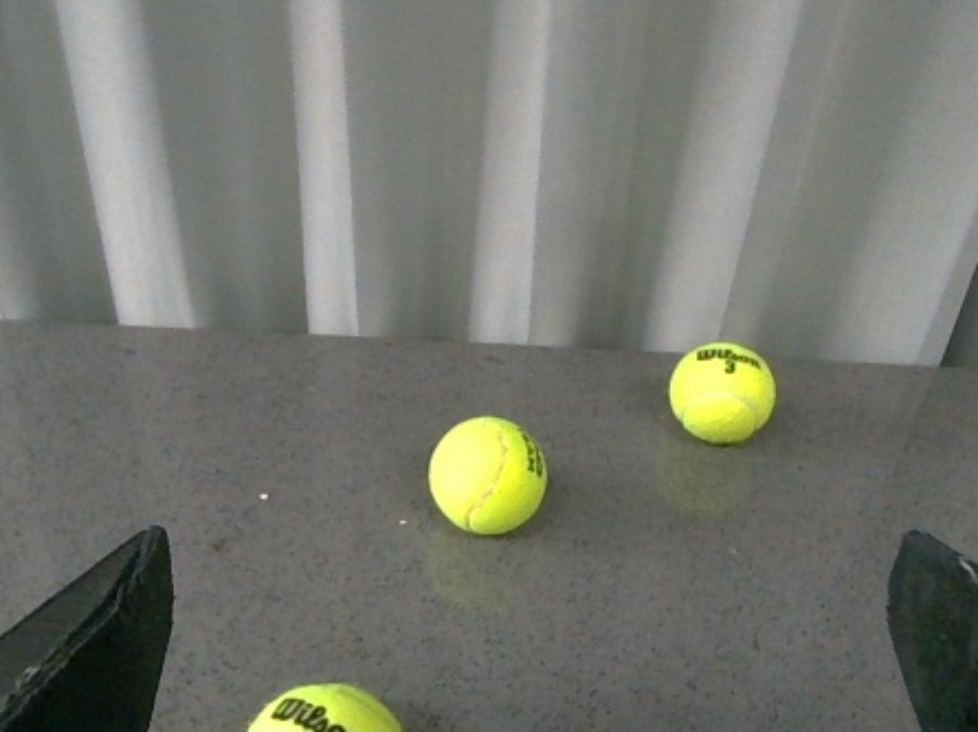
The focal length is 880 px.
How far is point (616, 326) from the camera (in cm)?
73.1
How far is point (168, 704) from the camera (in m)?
0.400
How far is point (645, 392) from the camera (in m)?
0.663
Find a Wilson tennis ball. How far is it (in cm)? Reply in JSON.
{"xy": [719, 385], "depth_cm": 57.5}
